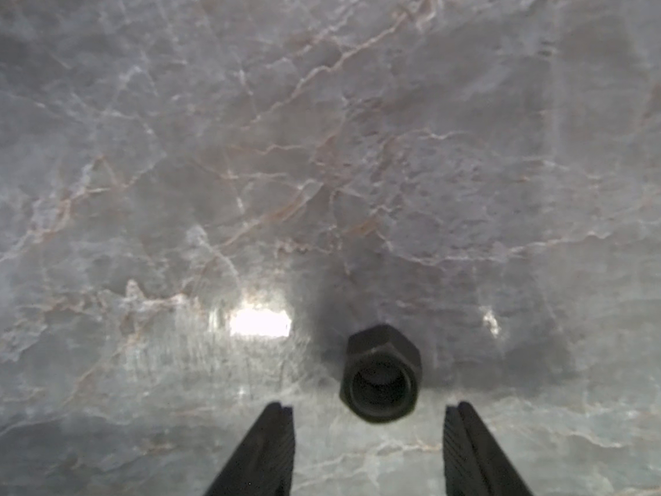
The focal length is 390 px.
Q1. how far away is the spot at pixel <472, 189> from the camera in this shot
Roughly is fine.
A1. roughly 10 cm

Q2. In this picture, how far from the camera is the spot at pixel <360, 332>? Roughly is fine.
A2. roughly 11 cm

Q3. What's the depth of the spot at pixel <232, 205> in this frame? Roughly is fine.
A3. roughly 11 cm

Q4. Judging from the image, how far is the spot at pixel <280, 60> from the spot at pixel <500, 263>? Roughly is fine.
A4. roughly 7 cm

Q5. Give me the direct distance from the spot at pixel <384, 306> to the spot at pixel <478, 38>. Roughly is fine.
A5. roughly 7 cm

Q6. What distance separates the spot at pixel <360, 332> from the spot at pixel <472, 189>? Roughly is fine.
A6. roughly 5 cm

